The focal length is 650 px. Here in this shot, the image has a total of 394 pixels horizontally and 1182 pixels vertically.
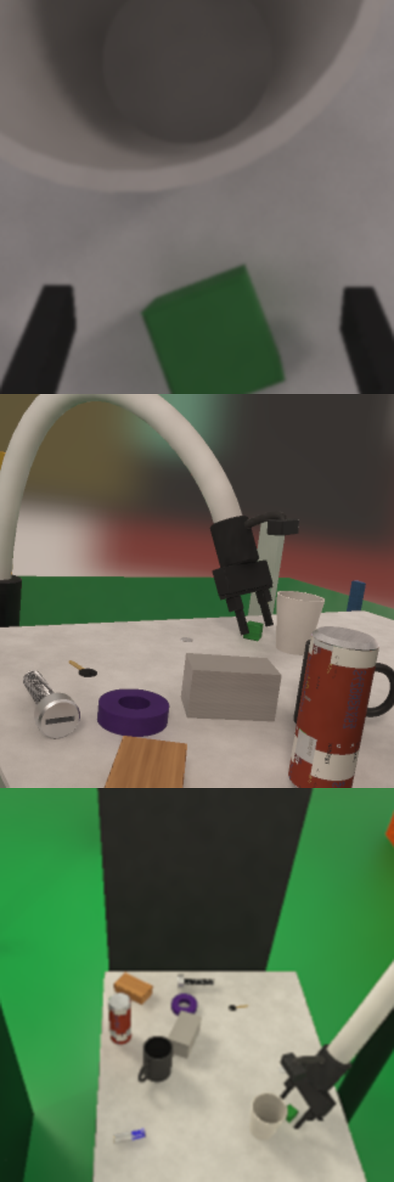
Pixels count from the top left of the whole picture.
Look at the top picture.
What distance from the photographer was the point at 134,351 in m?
0.179

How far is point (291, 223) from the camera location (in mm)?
176

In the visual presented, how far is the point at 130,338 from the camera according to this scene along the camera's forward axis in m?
0.179

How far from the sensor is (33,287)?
181mm

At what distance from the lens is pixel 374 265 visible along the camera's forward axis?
0.570 ft

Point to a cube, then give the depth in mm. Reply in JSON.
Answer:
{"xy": [212, 341], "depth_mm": 151}
